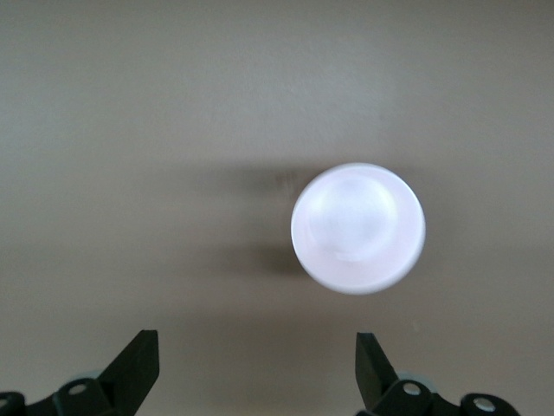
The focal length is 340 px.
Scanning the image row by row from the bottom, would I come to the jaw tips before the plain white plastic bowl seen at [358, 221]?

yes

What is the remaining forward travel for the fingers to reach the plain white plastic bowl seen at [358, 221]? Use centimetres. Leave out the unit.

18.5

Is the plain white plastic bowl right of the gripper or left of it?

right

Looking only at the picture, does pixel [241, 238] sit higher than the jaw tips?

yes

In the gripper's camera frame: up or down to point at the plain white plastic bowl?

up

